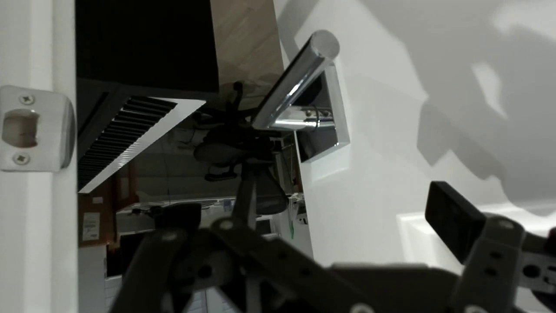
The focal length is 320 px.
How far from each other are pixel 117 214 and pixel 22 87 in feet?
11.20

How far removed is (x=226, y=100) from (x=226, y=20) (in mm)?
1276

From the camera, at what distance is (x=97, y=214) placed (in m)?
3.09

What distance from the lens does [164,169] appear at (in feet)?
12.10

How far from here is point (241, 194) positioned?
0.464 ft

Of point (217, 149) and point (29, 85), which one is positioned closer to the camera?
point (29, 85)

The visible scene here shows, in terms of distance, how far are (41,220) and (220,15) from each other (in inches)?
79.90

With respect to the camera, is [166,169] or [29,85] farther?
[166,169]

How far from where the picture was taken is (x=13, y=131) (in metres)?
0.21

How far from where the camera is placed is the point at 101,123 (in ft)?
2.50

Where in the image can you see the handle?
(300, 82)

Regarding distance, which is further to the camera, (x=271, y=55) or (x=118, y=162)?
(x=271, y=55)

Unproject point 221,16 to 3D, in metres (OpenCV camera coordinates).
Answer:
(-0.369, -0.885, 2.000)

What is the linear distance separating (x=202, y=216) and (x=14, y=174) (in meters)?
4.07

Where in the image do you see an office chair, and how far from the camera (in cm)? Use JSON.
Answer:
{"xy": [243, 147], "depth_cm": 306.6}

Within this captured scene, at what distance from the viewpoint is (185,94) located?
2.238 feet

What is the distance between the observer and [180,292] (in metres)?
0.11

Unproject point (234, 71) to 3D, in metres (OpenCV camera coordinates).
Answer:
(-0.392, -0.734, 2.721)

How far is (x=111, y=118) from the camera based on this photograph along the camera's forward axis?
74.0 centimetres
